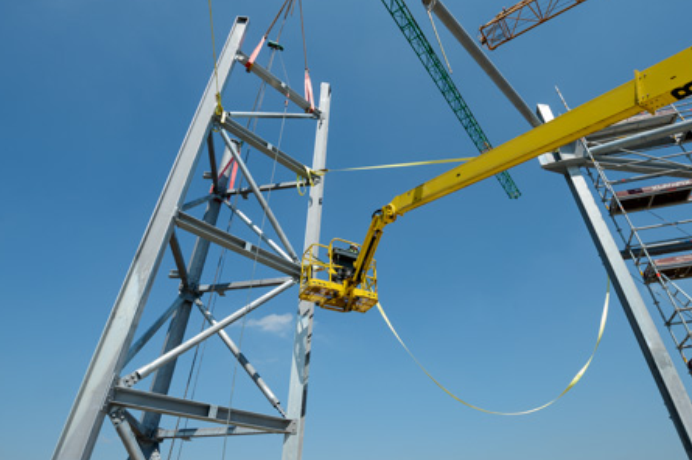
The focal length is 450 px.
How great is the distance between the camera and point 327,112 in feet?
43.5

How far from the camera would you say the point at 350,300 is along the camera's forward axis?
1073 cm

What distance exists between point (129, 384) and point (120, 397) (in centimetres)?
29

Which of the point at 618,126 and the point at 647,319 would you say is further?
the point at 618,126

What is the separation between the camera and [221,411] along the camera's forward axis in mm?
8496

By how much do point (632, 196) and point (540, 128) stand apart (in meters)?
7.99

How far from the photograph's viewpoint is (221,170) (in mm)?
11981

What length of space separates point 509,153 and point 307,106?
6277 mm

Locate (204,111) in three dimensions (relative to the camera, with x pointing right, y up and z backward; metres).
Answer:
(-3.08, 2.62, -9.81)

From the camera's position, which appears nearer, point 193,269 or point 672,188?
point 193,269

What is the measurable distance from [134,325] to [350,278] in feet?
15.0

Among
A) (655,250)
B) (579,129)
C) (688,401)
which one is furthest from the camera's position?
(655,250)

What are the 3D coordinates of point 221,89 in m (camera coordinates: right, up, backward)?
(-2.79, 3.19, -10.06)

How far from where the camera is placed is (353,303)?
10.9 m

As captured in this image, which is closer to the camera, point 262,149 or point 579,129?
point 579,129

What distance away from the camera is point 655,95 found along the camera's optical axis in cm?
670

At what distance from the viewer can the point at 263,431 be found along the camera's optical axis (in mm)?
9138

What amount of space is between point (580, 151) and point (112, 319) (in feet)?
42.5

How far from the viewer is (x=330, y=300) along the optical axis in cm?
1072

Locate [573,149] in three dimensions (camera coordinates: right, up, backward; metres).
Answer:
(7.12, 2.53, -13.50)

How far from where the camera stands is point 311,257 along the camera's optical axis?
10733 mm

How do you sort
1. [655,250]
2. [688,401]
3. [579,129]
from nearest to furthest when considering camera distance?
[579,129]
[688,401]
[655,250]

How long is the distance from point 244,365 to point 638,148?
14415 mm
